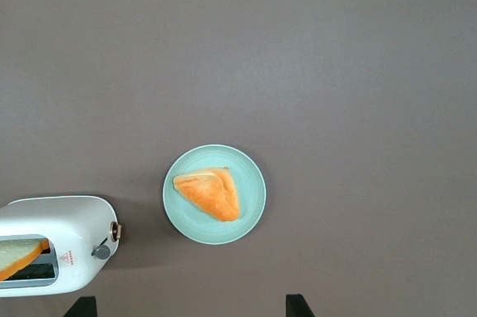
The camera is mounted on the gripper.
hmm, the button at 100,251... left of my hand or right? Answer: For the button at 100,251, it's left.
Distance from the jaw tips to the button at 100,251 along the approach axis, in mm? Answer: 345 mm from the fingertips.
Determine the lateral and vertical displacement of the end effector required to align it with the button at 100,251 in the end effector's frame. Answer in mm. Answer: You'd move 174 mm to the left and 102 mm down.
